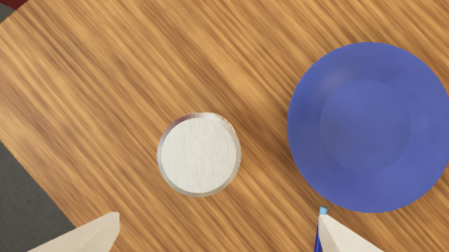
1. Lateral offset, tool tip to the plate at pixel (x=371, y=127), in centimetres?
Right 13.9 centimetres.
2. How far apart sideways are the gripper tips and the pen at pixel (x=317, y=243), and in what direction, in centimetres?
Right 8.0 centimetres.
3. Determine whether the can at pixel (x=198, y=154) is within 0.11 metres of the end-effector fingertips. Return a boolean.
False
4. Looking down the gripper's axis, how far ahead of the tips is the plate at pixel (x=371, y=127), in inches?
12.6 inches.
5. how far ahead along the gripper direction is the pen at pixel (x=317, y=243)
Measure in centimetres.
29.2 centimetres.
